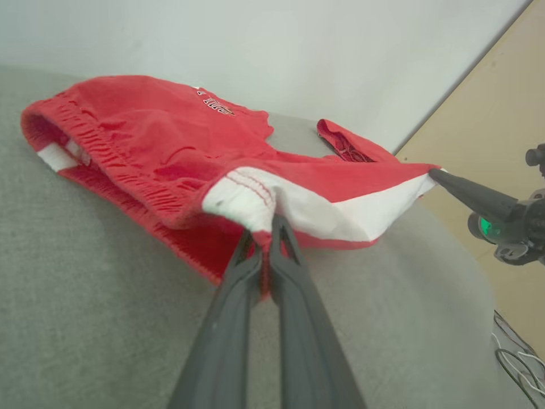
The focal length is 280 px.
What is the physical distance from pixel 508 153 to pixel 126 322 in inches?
50.05

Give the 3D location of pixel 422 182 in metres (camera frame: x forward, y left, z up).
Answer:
(0.290, -0.156, 0.023)

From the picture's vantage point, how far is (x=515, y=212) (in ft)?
0.854

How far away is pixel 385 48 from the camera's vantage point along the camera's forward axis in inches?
30.94

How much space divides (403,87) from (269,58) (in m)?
0.588

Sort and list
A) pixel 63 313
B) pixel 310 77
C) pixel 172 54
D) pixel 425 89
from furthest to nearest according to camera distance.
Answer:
pixel 425 89
pixel 310 77
pixel 172 54
pixel 63 313

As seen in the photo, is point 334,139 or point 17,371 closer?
point 17,371

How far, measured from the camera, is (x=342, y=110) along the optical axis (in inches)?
34.67

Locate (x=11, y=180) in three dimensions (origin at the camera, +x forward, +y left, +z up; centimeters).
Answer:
(16.1, 16.5, 1.5)

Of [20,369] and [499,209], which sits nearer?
[20,369]

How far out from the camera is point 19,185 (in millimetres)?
161

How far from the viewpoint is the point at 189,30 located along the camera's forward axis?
1.557 ft

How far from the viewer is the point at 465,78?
106.9 cm

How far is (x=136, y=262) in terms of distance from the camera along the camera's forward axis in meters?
0.166

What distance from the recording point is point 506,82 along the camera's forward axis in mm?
978

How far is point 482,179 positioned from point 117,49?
1.218 m

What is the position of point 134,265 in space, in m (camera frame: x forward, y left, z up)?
(0.164, 0.086, -0.038)

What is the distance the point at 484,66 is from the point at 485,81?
0.056 m

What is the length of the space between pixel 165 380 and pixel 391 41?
0.927m

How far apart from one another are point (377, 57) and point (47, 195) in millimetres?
866

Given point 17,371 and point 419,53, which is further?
point 419,53

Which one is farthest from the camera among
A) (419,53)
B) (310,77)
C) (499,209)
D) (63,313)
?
(419,53)

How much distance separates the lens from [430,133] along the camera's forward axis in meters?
1.175
